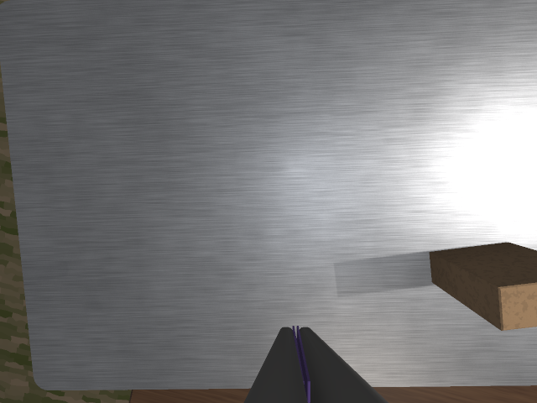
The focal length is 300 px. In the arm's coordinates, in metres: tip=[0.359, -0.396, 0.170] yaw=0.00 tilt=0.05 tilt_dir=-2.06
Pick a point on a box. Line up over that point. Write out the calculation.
Box: at (491, 281)
Where the gripper would land: (284, 247)
Error right in the image ~ 0.123 m
Error up in the image ~ -0.002 m
Image right, in the arm's axes = (cos(yaw), sin(yaw)) = (cos(0.00), sin(0.00)) = (1.000, 0.000)
Image up, in the arm's axes = (-sin(yaw), cos(yaw)) = (0.000, 1.000)
Move = error right * image right + error up * image up = 0.123 * (1.000, 0.000) + (-0.002) * (0.000, 1.000) = (0.123, -0.002) m
Goal = tip + move = (0.359, -0.396) + (0.123, -0.002) = (0.482, -0.398) m
Length of the move = sqrt(0.123**2 + (-0.002)**2) = 0.123 m
Lined up already (within 0.02 m)? 0.123 >= 0.02, so no
